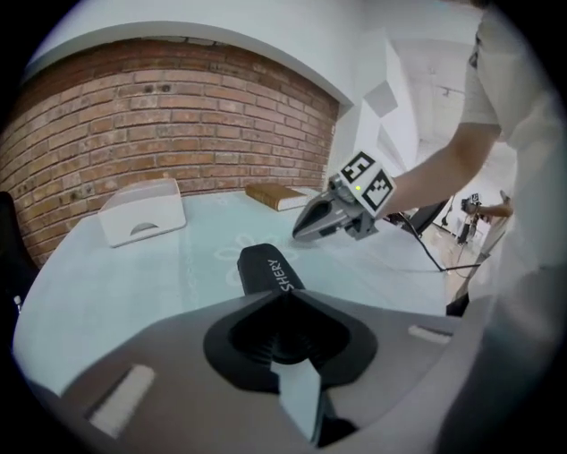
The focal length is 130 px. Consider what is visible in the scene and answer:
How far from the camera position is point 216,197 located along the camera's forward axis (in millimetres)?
506

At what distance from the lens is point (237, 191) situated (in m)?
0.666

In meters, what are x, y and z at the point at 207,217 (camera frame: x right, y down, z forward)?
(-0.219, -0.028, 0.356)

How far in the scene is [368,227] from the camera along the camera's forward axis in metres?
0.215

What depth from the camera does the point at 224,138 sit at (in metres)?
0.510

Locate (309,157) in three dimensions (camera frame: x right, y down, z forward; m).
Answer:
(0.181, -0.481, 0.857)

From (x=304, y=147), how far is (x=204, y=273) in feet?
2.886

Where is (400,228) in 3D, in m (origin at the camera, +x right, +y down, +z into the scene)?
(0.524, 0.009, 0.495)

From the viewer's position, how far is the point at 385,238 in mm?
393

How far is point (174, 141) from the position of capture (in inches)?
15.54

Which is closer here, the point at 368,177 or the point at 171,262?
the point at 368,177

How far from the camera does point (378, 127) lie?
87.1 cm

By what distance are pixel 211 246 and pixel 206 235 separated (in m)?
0.044

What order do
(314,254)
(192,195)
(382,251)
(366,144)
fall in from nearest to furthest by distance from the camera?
1. (314,254)
2. (382,251)
3. (192,195)
4. (366,144)

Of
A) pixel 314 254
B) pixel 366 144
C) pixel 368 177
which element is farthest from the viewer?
pixel 366 144

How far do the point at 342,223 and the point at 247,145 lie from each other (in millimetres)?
605

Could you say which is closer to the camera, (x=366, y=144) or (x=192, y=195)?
(x=192, y=195)

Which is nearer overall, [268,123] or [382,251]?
[382,251]

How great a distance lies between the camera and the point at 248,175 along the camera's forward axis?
66.6 cm

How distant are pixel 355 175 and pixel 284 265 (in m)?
0.169

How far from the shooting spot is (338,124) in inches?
32.79

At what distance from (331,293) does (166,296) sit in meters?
0.246

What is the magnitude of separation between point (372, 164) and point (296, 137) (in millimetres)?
722
